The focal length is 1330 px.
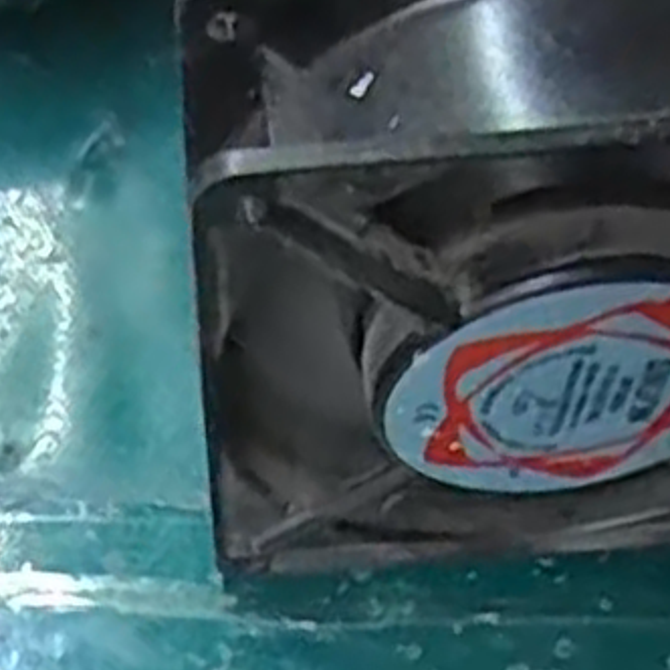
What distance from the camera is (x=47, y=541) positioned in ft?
0.872

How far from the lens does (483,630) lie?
259 millimetres

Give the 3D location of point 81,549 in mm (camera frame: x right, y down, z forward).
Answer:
(-51, 44, 265)

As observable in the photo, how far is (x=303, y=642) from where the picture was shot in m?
0.256

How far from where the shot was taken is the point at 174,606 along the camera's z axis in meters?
0.258

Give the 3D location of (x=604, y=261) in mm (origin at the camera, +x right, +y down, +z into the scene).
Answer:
(38, -10, 195)

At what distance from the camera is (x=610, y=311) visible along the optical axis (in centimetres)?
20.1

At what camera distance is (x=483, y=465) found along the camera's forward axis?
0.772ft

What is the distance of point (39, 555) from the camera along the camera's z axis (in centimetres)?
26.4

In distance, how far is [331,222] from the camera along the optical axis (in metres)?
0.180

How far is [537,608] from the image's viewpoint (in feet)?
0.862

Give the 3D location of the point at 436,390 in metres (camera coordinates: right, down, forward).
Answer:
(0.016, 0.009, 0.214)
